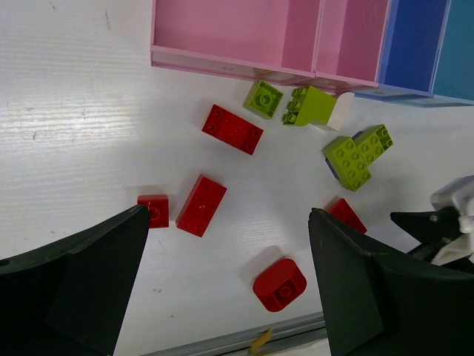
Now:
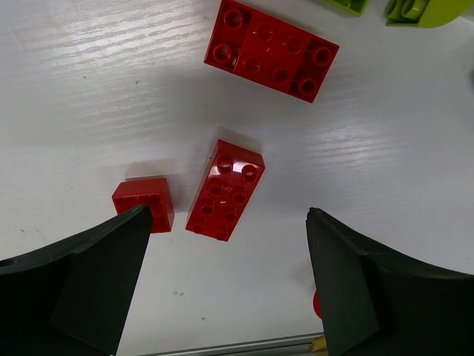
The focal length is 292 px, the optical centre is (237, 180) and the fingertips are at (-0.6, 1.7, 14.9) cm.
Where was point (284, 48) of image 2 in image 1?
[239, 128]
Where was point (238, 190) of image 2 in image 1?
[211, 201]
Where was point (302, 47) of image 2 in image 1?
[247, 129]
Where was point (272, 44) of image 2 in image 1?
[234, 126]
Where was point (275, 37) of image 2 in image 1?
[235, 123]
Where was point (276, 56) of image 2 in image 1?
[235, 132]
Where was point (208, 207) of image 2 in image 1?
[193, 210]
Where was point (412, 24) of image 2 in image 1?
[292, 124]
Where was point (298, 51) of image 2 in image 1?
[245, 130]
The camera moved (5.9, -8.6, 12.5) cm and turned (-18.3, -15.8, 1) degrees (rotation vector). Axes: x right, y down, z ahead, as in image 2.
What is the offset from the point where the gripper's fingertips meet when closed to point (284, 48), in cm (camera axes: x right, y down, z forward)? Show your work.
Same point in image 1: (239, 128)
Lens distortion: small
Without the rotation = (239, 128) rotated by (18.3, 15.8, -1) degrees = (326, 16)
Shift in x = 326 - 284 = 42 px
Pixels from centre = 326 - 237 = 89 px
Depth = (focal length · move right - pixels from centre · move ahead) / shift = (292 · 5.9 - 89 · 12.5) / 42 = (1722.8 - 1112.5) / 42 = 610.3 / 42 = 14.5 cm
Right of the camera = (x - centre x) · depth / focal length = (284 - 237) · 14.5 / 292 = 2.3 cm
Down from the camera = (y - centre y) · depth / focal length = (48 - 180) · 14.5 / 292 = -6.6 cm
From the fingertips = (right, down, depth) - fingertips = (2.3, -6.6, 14.5) - (-0.6, 1.7, 14.9) = (2.9, -8.3, -0.4) cm
Between the fingers? no
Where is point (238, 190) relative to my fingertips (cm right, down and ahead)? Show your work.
Same point in image 1: (211, 201)
Lens distortion: small
Without the rotation = (211, 201) rotated by (18.3, 15.8, -1) degrees = (293, 105)
Shift in y = 105 - 190 = -85 px
Pixels from centre = 105 - 180 = -75 px
Depth = (focal length · move down - pixels from centre · move ahead) / shift = (292 · (-8.6) - (-75) · 12.5) / (-85) = (-2511.2 - (-937.5)) / (-85) = -1573.7 / (-85) = 18.5 cm
Right of the camera = (x - centre x) · depth / focal length = (238 - 237) · 18.5 / 292 = 0.1 cm
Down from the camera = (y - centre y) · depth / focal length = (190 - 180) · 18.5 / 292 = 0.6 cm
From the fingertips = (right, down, depth) - fingertips = (0.1, 0.6, 18.5) - (-0.6, 1.7, 14.9) = (0.7, -1.1, 3.6) cm
Between the fingers? no
